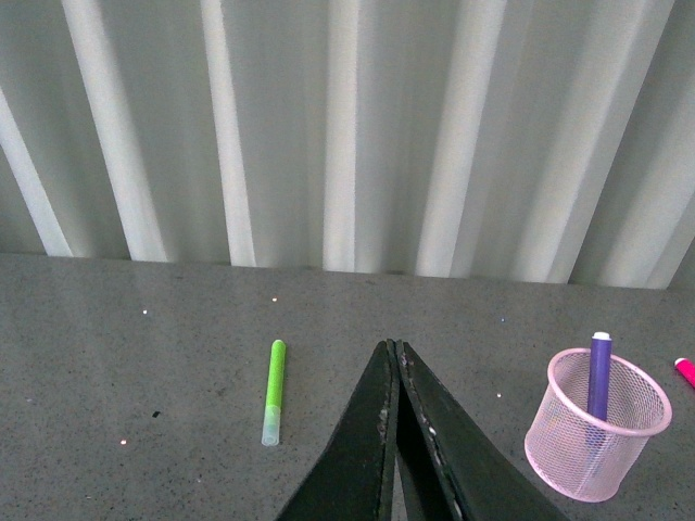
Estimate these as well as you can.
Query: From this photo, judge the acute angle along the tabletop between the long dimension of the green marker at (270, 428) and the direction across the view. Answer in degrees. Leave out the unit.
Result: 86
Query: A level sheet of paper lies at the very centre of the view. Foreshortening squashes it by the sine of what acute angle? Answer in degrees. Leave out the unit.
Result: 29
